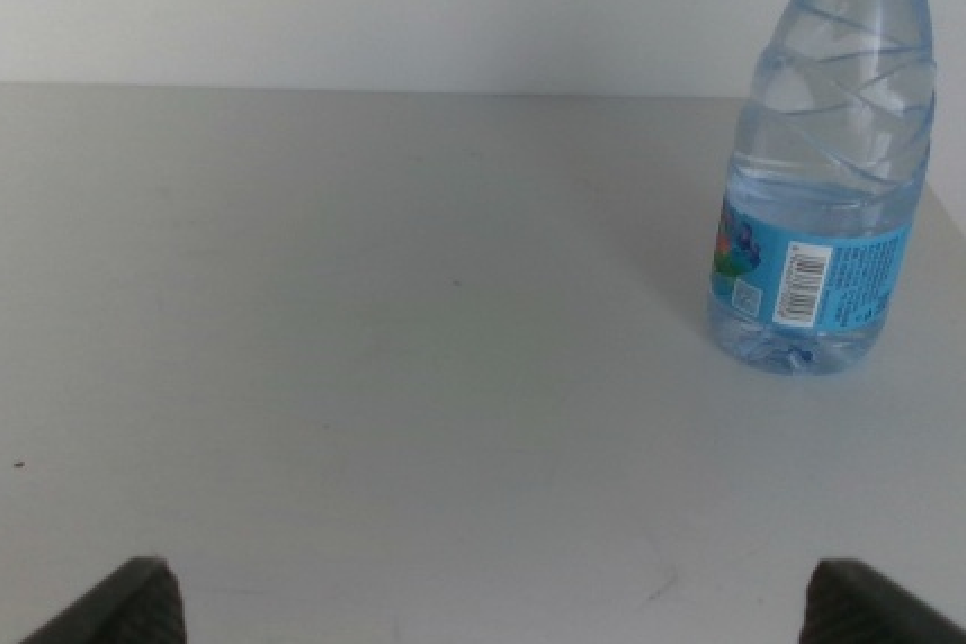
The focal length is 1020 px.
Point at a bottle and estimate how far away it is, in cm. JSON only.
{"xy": [836, 120], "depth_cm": 32.8}
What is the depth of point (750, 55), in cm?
61.0
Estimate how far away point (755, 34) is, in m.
0.602
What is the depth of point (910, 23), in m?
0.314
